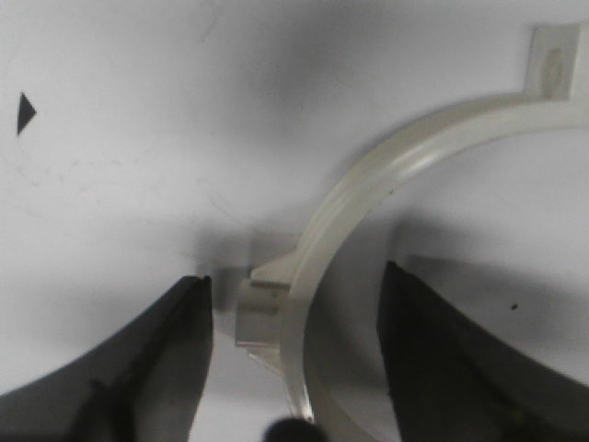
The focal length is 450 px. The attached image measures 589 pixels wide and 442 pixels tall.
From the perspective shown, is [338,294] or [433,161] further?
[338,294]

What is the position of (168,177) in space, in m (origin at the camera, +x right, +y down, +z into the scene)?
(-0.034, -0.006, 0.122)

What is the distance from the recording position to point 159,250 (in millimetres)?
128

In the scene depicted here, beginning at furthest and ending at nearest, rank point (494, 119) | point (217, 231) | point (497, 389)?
point (217, 231) > point (494, 119) > point (497, 389)

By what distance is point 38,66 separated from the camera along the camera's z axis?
0.116 m

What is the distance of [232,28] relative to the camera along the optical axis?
11.2 centimetres

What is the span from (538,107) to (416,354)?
0.062 meters

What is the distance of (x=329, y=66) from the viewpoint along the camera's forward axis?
11.4 cm

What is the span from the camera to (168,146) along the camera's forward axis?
120 mm

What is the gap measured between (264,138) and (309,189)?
1.8 cm

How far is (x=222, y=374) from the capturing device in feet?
0.453

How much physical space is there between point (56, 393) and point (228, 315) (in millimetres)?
68

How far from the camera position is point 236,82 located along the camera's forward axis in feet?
0.379

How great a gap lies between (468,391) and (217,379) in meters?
0.085

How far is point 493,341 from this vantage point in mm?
83

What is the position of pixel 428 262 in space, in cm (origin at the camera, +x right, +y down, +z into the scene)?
(3.7, 1.8, 12.7)

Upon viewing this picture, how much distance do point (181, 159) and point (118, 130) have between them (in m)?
0.018

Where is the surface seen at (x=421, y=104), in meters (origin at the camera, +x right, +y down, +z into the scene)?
(0.032, -0.025, 0.116)

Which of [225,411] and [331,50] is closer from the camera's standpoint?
[331,50]

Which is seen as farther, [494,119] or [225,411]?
[225,411]

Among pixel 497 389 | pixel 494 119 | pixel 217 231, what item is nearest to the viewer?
pixel 497 389

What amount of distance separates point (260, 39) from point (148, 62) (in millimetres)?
29

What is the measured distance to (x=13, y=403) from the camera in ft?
0.210
